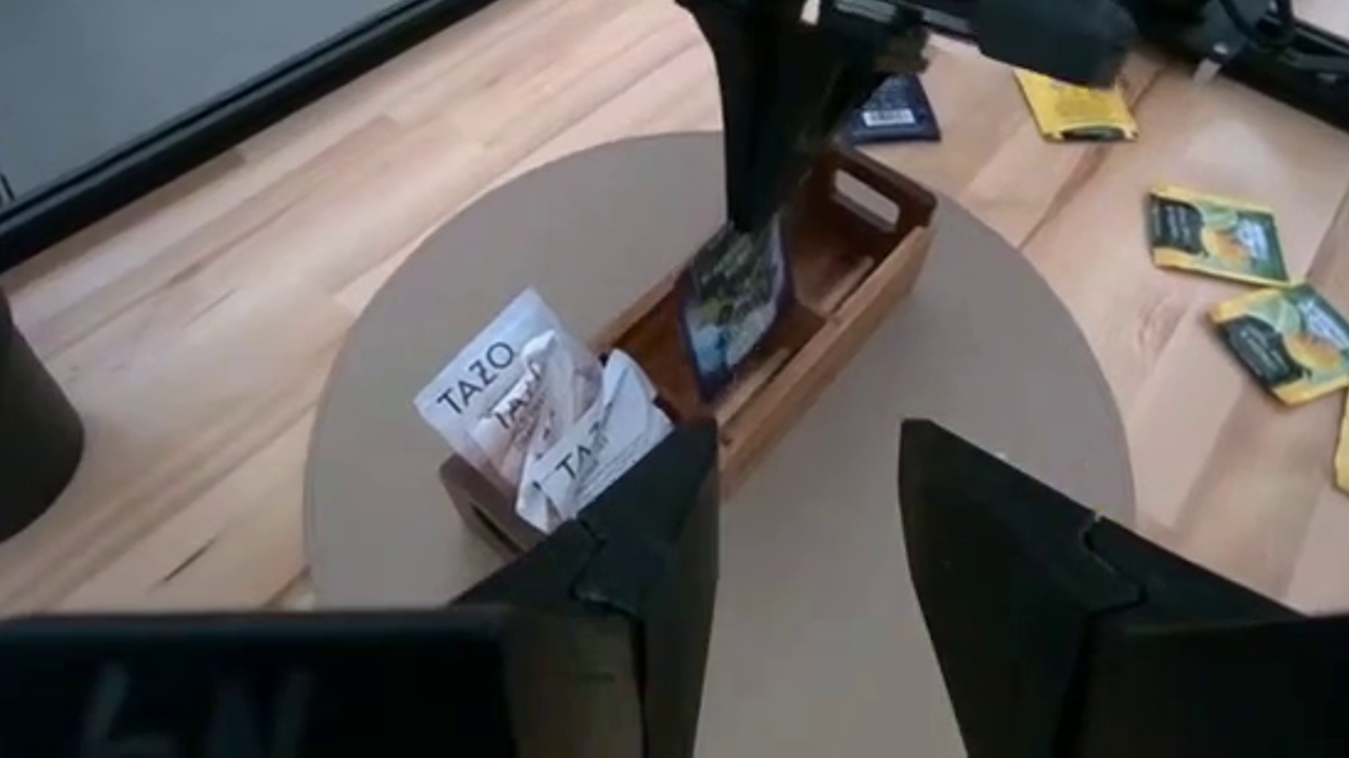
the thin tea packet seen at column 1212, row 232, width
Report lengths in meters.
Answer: Roughly 0.076 m
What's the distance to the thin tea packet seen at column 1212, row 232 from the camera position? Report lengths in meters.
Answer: Roughly 0.467 m
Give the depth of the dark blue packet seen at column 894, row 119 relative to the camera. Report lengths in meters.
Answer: Roughly 0.503 m
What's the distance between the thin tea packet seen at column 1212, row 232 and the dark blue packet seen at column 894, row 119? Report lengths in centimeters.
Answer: Roughly 19.9 cm
